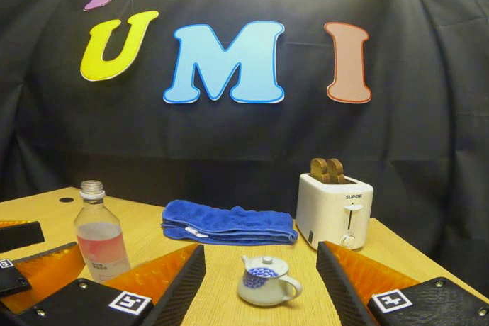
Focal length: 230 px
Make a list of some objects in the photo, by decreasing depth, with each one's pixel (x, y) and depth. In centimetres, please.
- blue letter M: [253, 50], 61.4 cm
- yellow letter U: [93, 67], 59.4 cm
- blue towel: [181, 219], 49.9 cm
- white toaster: [339, 214], 40.9 cm
- white and blue teapot: [265, 281], 24.5 cm
- clear plastic bottle: [99, 237], 18.2 cm

